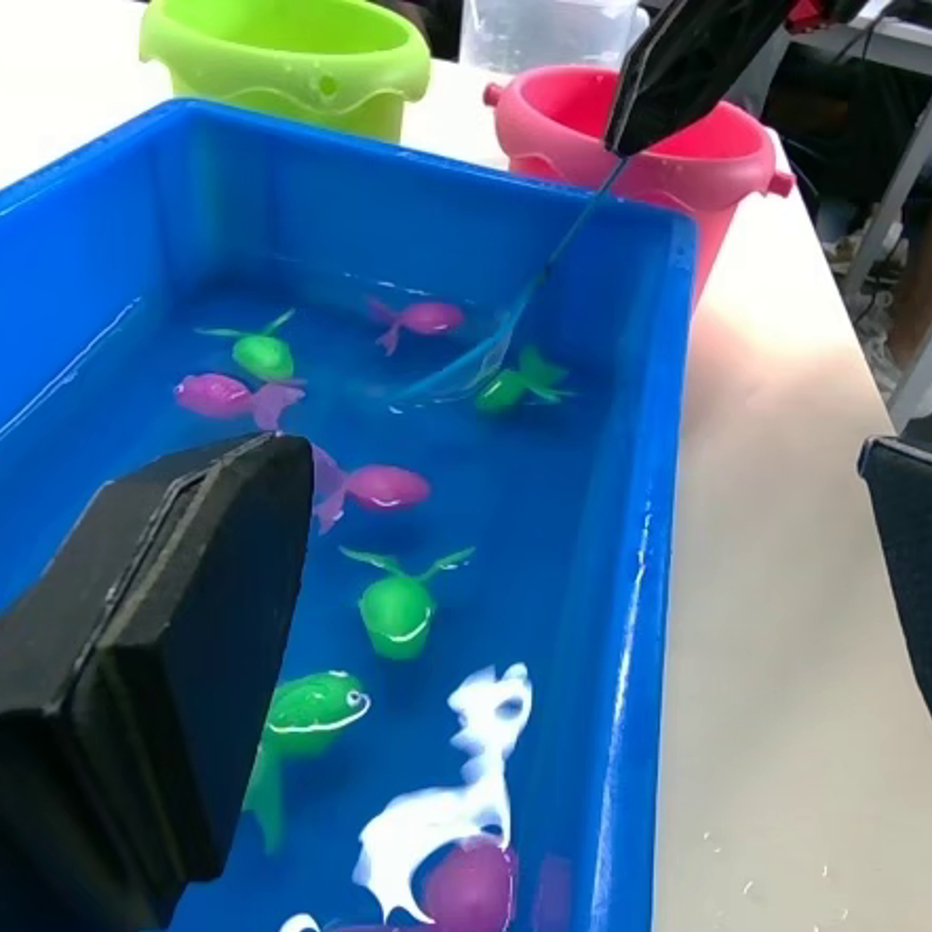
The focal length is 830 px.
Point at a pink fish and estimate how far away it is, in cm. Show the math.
Position in the image: (214, 395)
Edges: (175, 390), (285, 409)
Apparent size = √((285 - 175)² + (409 - 390)²) = 112 px
Actual size ≈ 3.7 cm
Distance = focal length × actual size / apparent size = 830 × 3.7 / 112 = 27.4 cm
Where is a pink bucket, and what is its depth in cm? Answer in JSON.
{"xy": [715, 184], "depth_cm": 30.6}
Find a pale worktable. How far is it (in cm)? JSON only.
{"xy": [766, 684], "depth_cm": 24.3}
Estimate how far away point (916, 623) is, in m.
0.088
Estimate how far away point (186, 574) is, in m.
0.062
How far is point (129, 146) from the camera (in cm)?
26.6
